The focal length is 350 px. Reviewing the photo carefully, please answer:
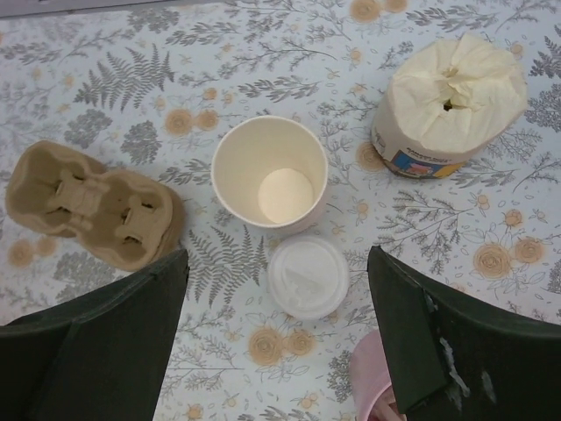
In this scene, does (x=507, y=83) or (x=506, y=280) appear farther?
(x=506, y=280)

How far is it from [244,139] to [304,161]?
60mm

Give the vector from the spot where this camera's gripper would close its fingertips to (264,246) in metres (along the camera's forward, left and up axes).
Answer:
(0.279, 0.019, -0.021)

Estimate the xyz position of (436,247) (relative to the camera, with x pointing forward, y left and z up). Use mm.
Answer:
(398, -181, -39)

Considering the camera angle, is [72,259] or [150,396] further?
[72,259]

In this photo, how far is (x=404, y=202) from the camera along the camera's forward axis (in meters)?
0.411

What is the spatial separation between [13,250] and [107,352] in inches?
20.39

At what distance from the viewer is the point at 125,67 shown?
19.48 inches

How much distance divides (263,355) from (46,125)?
0.449 metres

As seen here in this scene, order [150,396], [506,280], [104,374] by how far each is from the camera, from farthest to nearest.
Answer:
[506,280] > [150,396] > [104,374]

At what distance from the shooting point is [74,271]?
460mm

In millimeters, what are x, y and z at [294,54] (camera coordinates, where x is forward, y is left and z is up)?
(459, -19, 214)

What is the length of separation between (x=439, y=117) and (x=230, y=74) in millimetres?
286

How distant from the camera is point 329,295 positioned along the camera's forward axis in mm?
376

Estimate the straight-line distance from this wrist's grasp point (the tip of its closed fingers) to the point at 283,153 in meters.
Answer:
0.180

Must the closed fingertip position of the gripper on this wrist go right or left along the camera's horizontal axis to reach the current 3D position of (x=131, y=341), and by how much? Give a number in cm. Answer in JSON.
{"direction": "left", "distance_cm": 4.0}

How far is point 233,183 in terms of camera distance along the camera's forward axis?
0.293 metres

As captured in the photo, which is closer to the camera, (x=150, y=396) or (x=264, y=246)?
(x=150, y=396)

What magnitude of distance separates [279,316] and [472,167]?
28.9 centimetres

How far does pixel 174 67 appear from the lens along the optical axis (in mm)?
483

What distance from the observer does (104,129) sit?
1.591 ft

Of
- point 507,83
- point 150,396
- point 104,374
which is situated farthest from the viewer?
point 507,83

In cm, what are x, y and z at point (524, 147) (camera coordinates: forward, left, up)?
(40.0, -28.6, 7.8)

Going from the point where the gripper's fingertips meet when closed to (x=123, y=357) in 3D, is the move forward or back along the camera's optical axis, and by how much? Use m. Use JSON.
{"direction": "back", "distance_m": 0.060}

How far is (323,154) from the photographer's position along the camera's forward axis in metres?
0.256

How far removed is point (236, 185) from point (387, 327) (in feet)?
0.658

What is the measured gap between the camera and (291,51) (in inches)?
18.14
